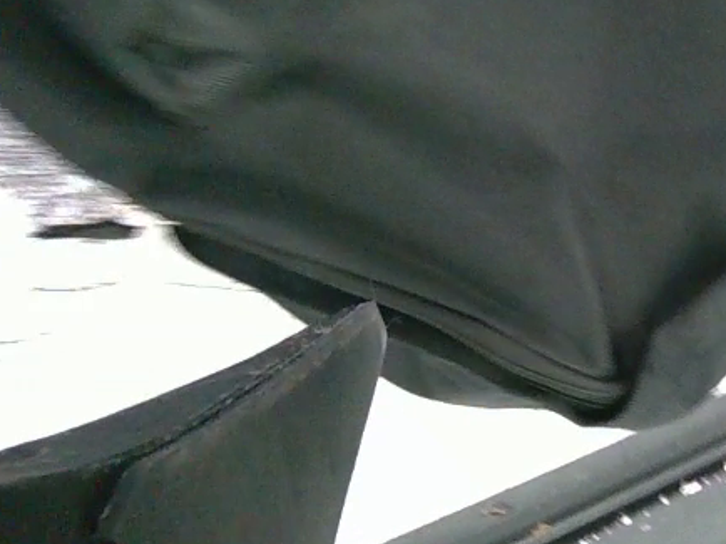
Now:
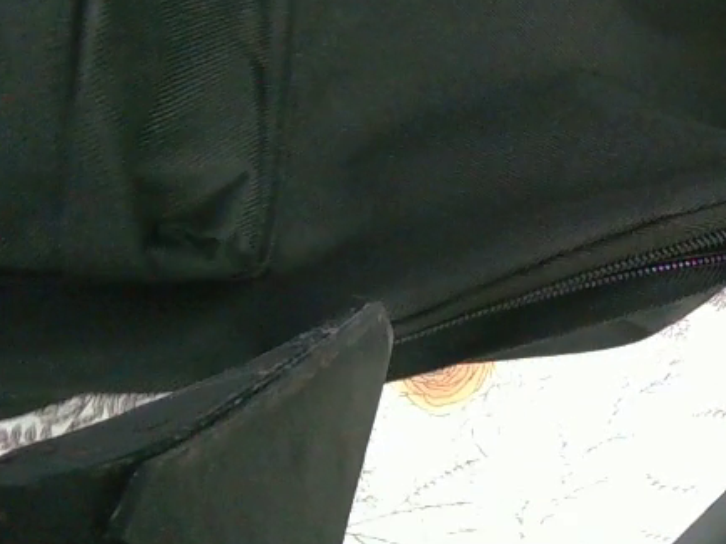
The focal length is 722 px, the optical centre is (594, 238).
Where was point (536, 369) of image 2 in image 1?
hidden
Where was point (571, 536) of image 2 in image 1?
hidden
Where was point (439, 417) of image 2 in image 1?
hidden
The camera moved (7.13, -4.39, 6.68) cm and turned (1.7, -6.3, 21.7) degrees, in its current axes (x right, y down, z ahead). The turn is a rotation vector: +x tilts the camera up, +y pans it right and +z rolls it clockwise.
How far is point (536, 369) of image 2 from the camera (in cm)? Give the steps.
Same point in image 1: hidden, so can't triangulate
Depth by eye ≈ 26.8 cm
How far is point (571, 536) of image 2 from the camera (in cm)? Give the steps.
Same point in image 1: hidden, so can't triangulate
Depth by eye ≈ 26.6 cm
